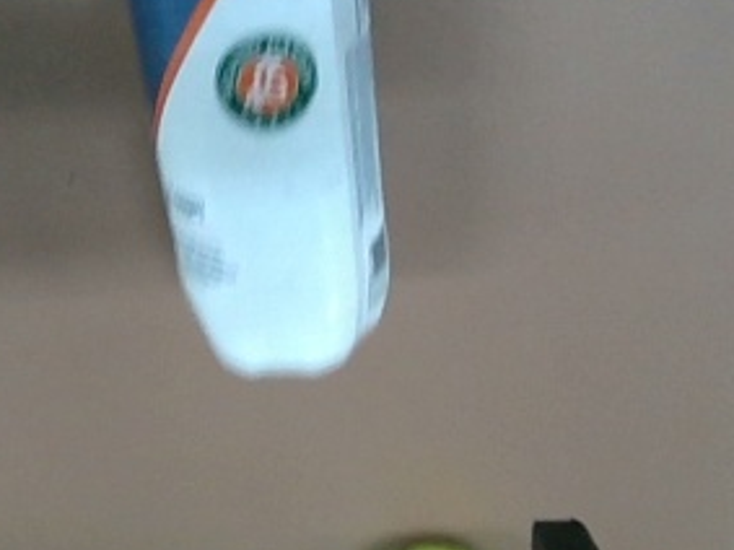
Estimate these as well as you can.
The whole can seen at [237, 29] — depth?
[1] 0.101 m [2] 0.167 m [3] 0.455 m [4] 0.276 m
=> 4
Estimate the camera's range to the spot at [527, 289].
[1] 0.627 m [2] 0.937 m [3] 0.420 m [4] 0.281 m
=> 3
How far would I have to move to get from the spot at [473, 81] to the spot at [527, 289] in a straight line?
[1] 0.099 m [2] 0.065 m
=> 1
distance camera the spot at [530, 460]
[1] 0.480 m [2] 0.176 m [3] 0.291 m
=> 1
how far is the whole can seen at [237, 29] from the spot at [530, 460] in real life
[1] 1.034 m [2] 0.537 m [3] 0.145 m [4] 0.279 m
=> 4
